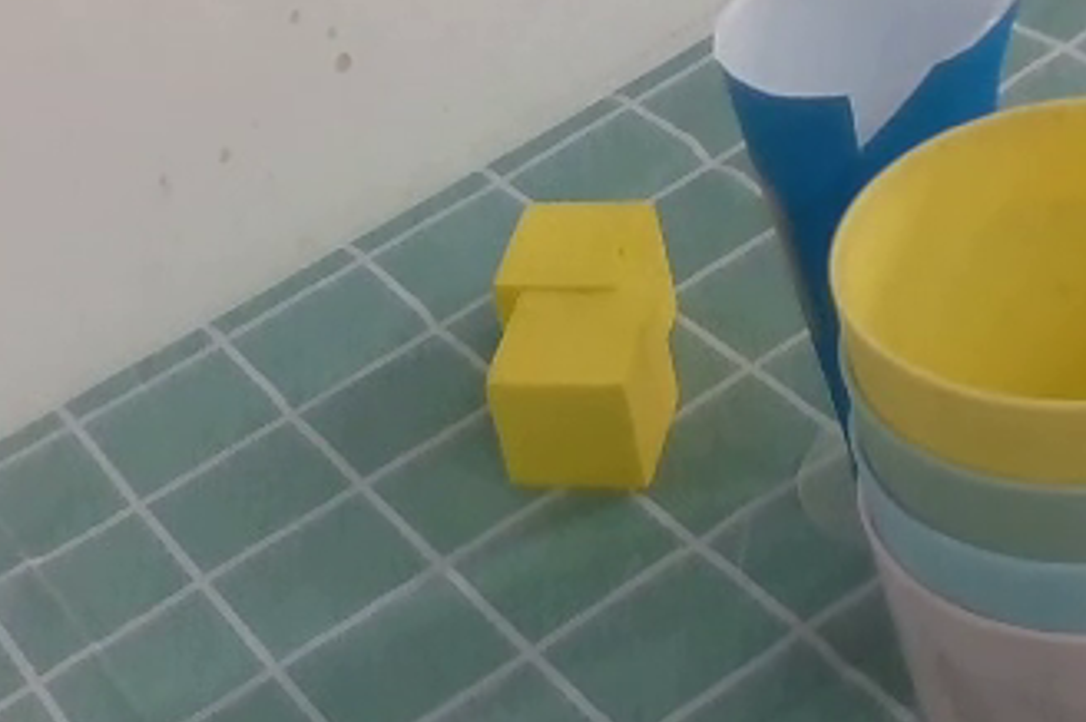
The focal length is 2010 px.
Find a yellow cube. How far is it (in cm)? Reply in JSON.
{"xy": [584, 369], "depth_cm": 48.7}
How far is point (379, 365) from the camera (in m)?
0.56
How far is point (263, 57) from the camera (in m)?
0.57
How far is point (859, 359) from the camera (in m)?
0.33
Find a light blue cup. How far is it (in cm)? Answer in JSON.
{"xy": [1047, 597], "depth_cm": 32.4}
